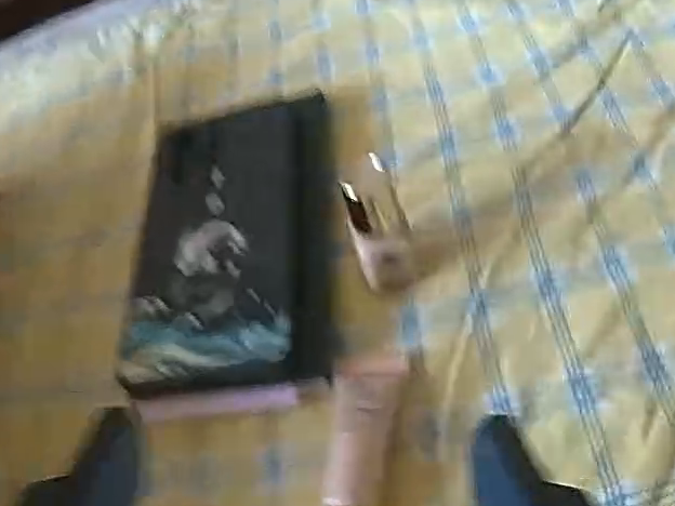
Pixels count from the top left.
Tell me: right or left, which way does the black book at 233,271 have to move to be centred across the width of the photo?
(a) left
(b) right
(b) right

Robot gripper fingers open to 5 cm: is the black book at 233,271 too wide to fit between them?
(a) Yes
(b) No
(a) Yes

